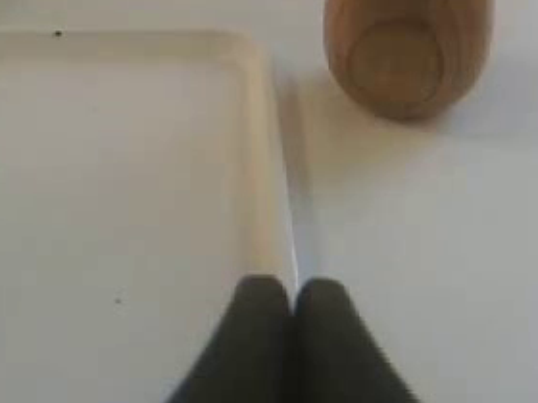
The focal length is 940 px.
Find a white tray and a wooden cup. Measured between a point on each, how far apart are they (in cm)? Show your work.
White tray: at (41, 212), depth ≈ 39.3 cm
Wooden cup: at (408, 4), depth ≈ 41.0 cm
Difference across the image ≈ 17.8 cm
Depth difference = 41.0 - 39.3 = 1.7 cm
Straight-line distance = √(difference across the image² + depth difference²) = √(17.8² + 1.7²) = 17.9 cm
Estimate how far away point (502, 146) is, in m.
0.44
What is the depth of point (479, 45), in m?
0.43
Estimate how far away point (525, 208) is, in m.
0.40
